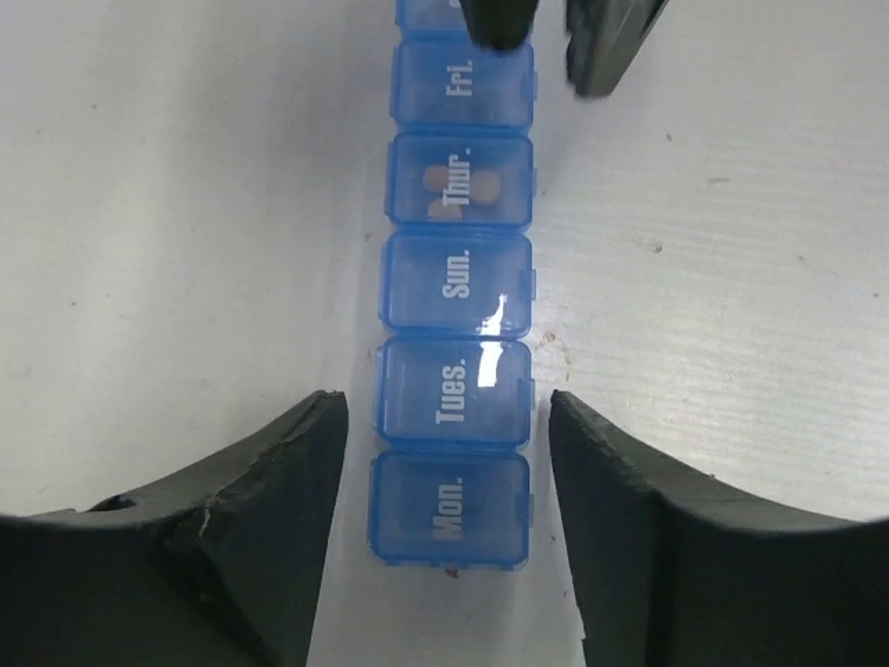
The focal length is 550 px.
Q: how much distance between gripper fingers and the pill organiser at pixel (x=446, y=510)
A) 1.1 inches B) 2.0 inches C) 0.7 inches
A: A) 1.1 inches
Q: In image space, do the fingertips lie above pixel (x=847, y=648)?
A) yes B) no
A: A) yes
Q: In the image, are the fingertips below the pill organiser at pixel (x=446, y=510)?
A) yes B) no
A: B) no
